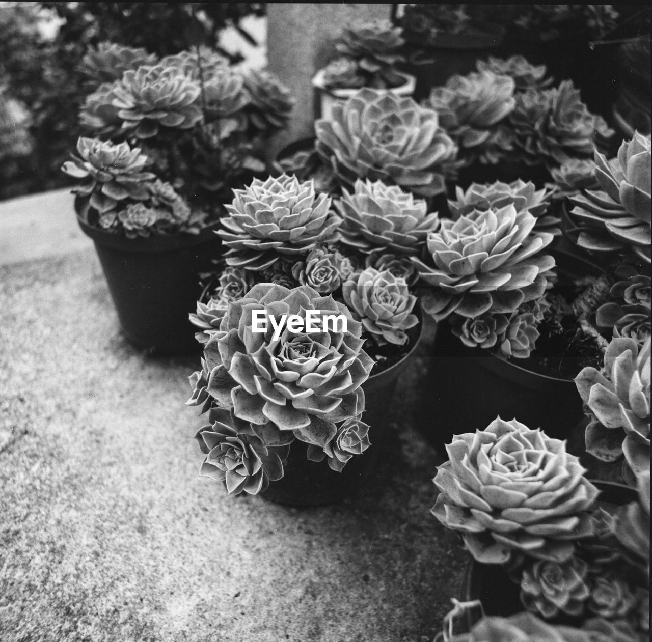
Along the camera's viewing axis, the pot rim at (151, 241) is 0.871 metres out.
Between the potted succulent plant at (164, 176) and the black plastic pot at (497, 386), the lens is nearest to the black plastic pot.
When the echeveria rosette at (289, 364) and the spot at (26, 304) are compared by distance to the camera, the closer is the echeveria rosette at (289, 364).
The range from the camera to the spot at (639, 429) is 0.613 metres.
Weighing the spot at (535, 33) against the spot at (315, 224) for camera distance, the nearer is the spot at (315, 224).
